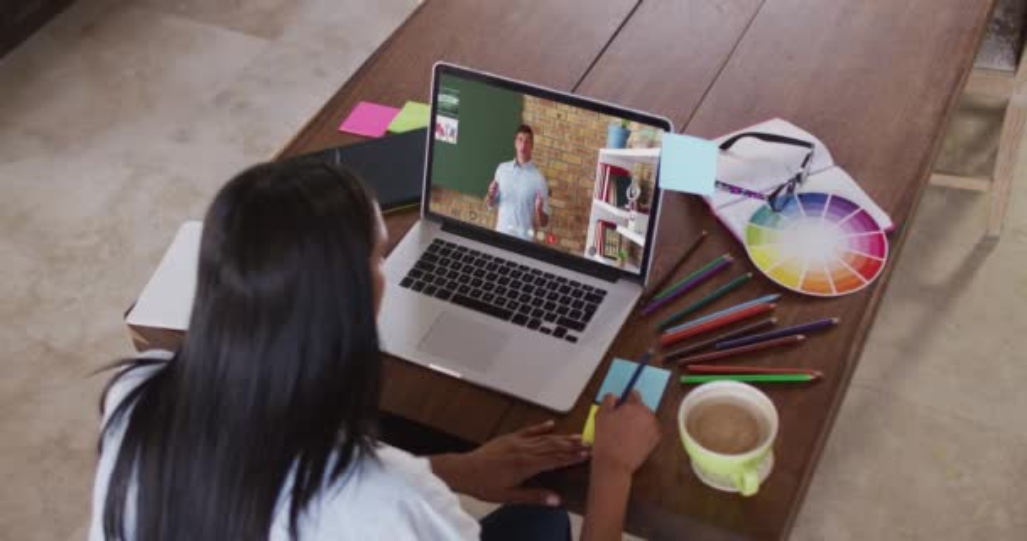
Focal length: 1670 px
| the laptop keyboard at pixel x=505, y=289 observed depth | 228 cm. |
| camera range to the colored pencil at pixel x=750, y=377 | 214 cm. |
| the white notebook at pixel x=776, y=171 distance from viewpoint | 241 cm. |
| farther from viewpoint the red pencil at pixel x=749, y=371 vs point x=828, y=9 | Point x=828, y=9. |
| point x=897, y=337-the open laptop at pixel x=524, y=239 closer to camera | The open laptop at pixel x=524, y=239. |
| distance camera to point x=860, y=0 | 270 cm. |
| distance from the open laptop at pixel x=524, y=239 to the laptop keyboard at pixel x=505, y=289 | 8 cm. |
